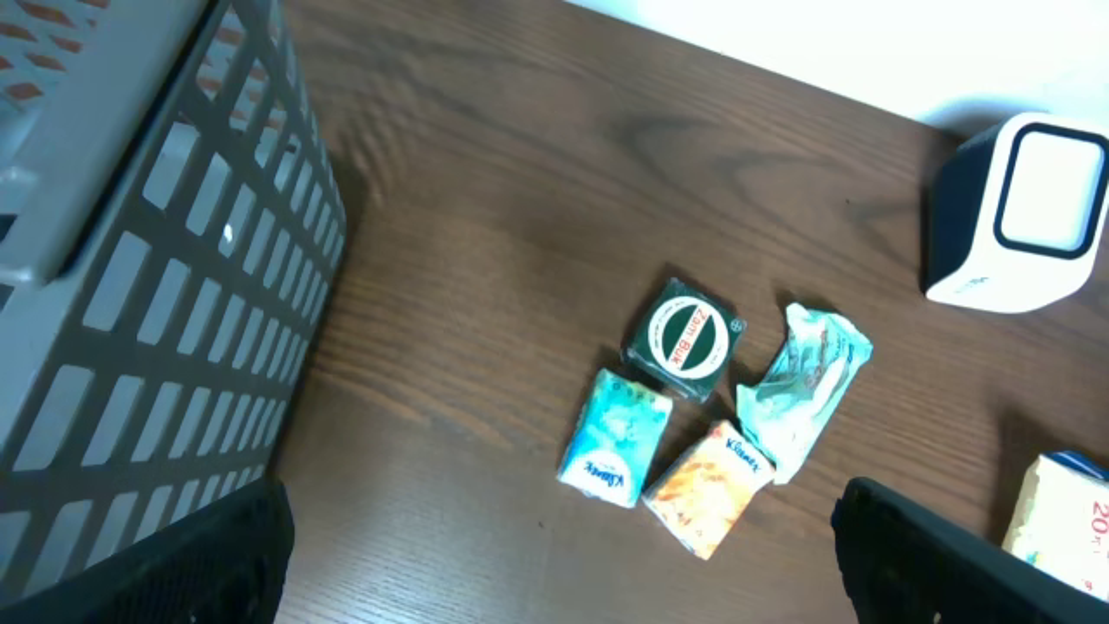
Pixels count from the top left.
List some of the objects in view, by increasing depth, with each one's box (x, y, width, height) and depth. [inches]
- gray plastic basket: [0, 0, 347, 607], 6.4 in
- white small box: [1003, 451, 106, 150], 13.7 in
- teal tissue packet: [558, 369, 114, 139], 13.8 in
- crumpled light green wrapper: [736, 303, 137, 181], 14.2 in
- white and black device: [924, 113, 185, 201], 14.7 in
- dark green square box: [624, 279, 121, 123], 14.9 in

